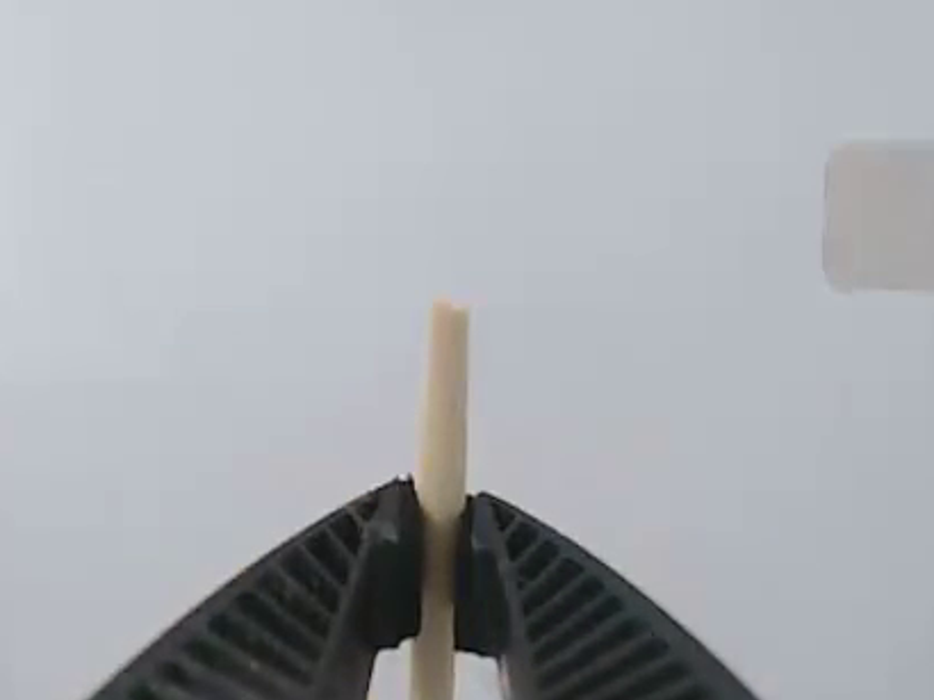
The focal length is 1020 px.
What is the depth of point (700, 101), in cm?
43.1
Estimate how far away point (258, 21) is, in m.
0.487
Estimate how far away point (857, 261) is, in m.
0.423
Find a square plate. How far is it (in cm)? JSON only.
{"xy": [905, 220], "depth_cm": 41.2}
